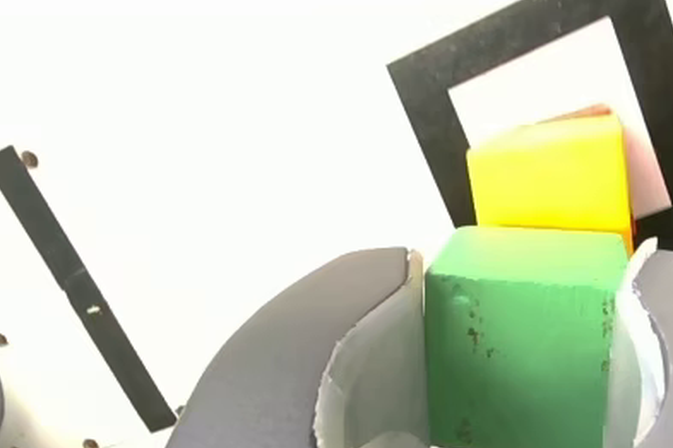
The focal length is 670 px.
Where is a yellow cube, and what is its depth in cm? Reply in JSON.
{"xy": [553, 178], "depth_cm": 17.4}
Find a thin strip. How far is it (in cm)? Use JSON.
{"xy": [74, 284], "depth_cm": 31.7}
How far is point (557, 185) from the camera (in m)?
0.174
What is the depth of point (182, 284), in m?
0.304
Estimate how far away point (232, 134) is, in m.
0.272
